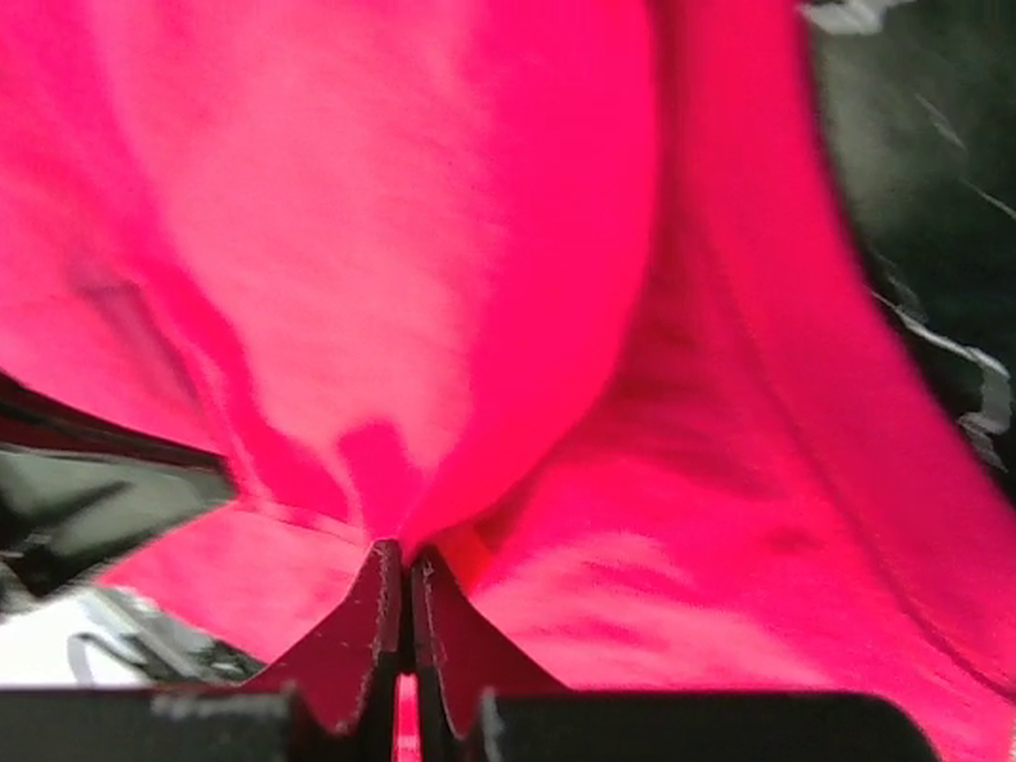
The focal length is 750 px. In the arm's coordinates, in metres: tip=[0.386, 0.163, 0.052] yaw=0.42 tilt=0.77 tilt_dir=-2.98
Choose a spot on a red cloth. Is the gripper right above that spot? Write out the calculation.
Red cloth: pixel (490, 274)
Where the gripper would land: (521, 465)
Offset right in the image ≈ -0.013 m
Offset up in the image ≈ 0.042 m
Image right, in the arm's axes = (cos(yaw), sin(yaw)) = (cos(0.42), sin(0.42)) = (0.913, 0.408)
Image up, in the arm's axes = (-sin(yaw), cos(yaw)) = (-0.408, 0.913)
Move = offset right · image right + offset up · image up = -0.013 · (0.913, 0.408) + 0.042 · (-0.408, 0.913) = (-0.029, 0.033) m
New position = tip + move = (0.386, 0.163) + (-0.029, 0.033) = (0.357, 0.196) m
Length of the move = √((-0.029)² + 0.033²) = 0.044 m
Lined up (within 0.02 m)? 0.044 ≥ 0.02, so no
